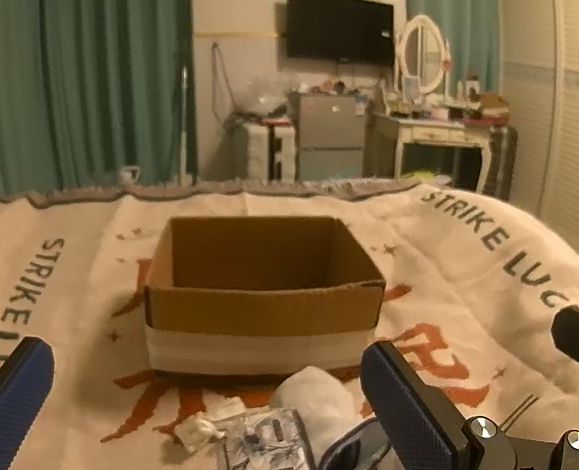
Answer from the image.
Give me the depth of point (65, 94).
Approximately 1.93 meters
Point (430, 91) nearer to the lens than point (235, 428)? Answer yes or no.
No
Okay, point (371, 420) versus point (453, 113): which one's closer to the camera?
Point (371, 420)
